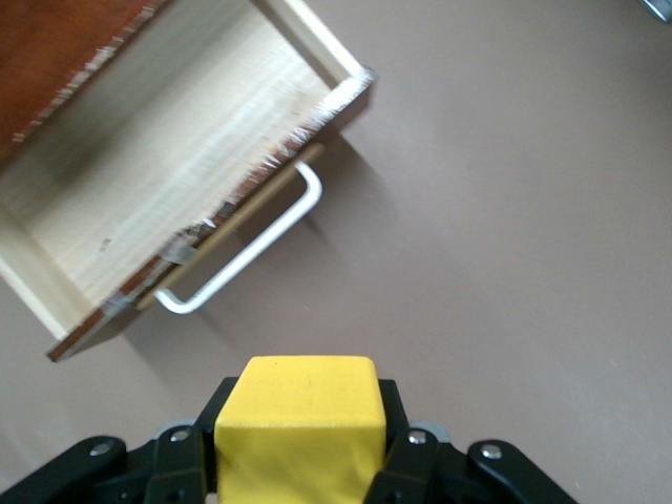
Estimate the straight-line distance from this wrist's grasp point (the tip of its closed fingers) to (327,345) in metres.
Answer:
0.320

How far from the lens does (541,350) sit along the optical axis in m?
0.461

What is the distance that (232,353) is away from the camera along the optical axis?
19.19 inches

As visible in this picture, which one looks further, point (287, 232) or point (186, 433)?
point (287, 232)

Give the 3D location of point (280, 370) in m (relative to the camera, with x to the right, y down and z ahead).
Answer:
(-0.021, 0.043, 0.150)

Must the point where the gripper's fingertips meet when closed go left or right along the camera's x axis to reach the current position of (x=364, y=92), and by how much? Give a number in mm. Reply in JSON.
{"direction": "right", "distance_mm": 31}

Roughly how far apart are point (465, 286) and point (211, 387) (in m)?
0.325

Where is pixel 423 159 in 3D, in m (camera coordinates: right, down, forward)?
(0.098, -0.109, 0.469)

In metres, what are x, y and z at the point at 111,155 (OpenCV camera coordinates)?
(-0.207, -0.089, 0.369)

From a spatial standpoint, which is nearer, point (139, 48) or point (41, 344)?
point (139, 48)

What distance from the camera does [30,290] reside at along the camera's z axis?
32.8cm

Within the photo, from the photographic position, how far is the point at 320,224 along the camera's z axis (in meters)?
0.478

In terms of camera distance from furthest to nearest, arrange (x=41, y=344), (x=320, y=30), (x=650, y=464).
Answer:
1. (x=41, y=344)
2. (x=650, y=464)
3. (x=320, y=30)

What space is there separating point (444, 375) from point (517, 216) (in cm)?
20.0

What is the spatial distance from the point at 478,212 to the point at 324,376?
0.372 meters

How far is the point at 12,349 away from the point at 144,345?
175 mm

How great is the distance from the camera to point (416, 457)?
105 millimetres

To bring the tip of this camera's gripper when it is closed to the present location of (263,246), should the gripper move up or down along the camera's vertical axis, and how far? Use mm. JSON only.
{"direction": "up", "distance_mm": 66}

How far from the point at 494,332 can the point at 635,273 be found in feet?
0.561

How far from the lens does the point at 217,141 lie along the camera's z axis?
1.194 ft

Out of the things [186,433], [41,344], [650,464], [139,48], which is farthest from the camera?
[41,344]

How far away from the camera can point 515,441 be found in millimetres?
464

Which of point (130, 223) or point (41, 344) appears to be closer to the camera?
point (130, 223)

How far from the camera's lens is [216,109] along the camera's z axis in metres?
0.363

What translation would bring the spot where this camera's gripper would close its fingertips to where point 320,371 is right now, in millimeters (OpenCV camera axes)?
(4, -17, -15)

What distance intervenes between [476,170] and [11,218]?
0.471 meters

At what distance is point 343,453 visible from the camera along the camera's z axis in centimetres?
11.8
